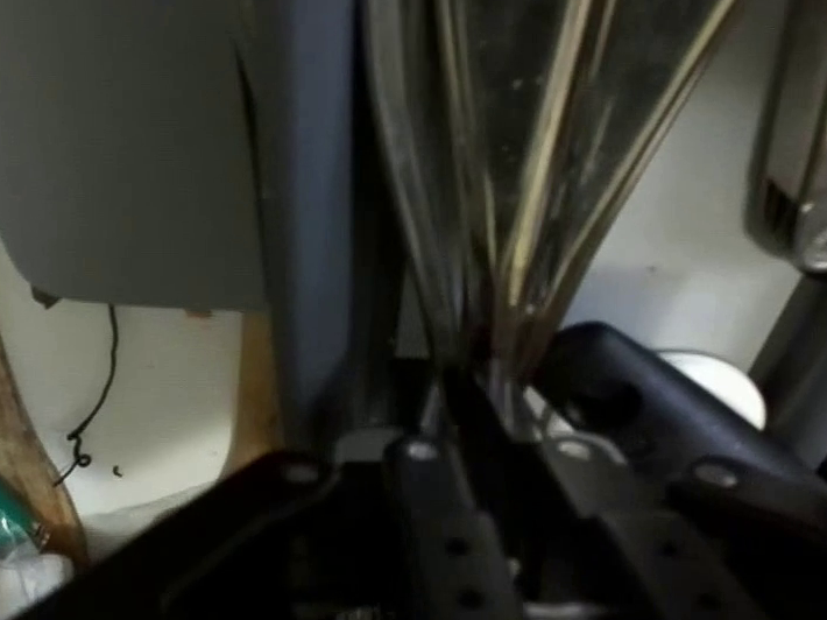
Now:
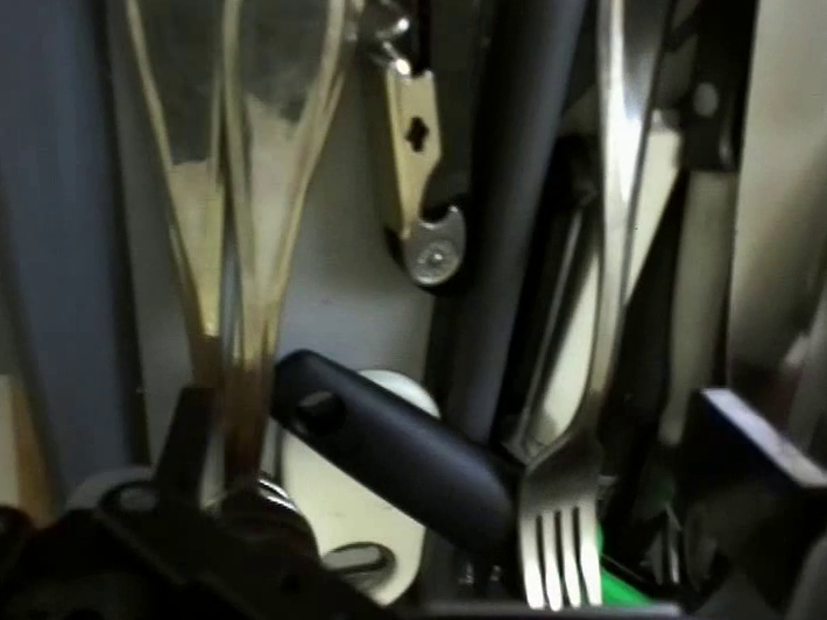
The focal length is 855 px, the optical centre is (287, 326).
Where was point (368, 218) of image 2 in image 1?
[742, 169]
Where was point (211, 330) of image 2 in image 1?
[503, 295]
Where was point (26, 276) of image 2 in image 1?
[304, 236]
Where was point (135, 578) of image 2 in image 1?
on the gripper
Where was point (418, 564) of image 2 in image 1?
hidden
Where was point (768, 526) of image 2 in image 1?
on the gripper
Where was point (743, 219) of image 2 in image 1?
out of view
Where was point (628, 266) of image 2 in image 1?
out of view
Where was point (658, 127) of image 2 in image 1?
out of view
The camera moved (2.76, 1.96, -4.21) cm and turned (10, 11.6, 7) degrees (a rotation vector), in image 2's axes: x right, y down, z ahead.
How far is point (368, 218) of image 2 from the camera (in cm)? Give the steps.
Match in image 1: (742, 169)
Lens distortion: small
With the camera's turn undone = (742, 169) rotated by (-10, -11.6, -7) degrees = (521, 287)
Parallax in x = 521 - 368 = 153 px
Pixels from centre = 521 - 287 = 234 px
Depth = (focal length * move right - pixels from centre * move ahead) / parallax = (855 * 2.76 - 234 * (-4.21)) / 153 = (2359.8 - (-985.14)) / 153 = 3344.94 / 153 = 21.9 cm
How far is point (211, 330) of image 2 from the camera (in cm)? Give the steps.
Match in image 1: (503, 295)
Lens distortion: small
With the camera's turn undone = (503, 295) rotated by (-10, -11.6, -7) degrees = (330, 429)
Parallax in x = 330 - 211 = 119 px
Pixels from centre = 330 - 287 = 43 px
Depth = (focal length * move right - pixels from centre * move ahead) / parallax = (855 * 2.76 - 43 * (-4.21)) / 119 = (2359.8 - (-181.03)) / 119 = 2540.83 / 119 = 21.4 cm
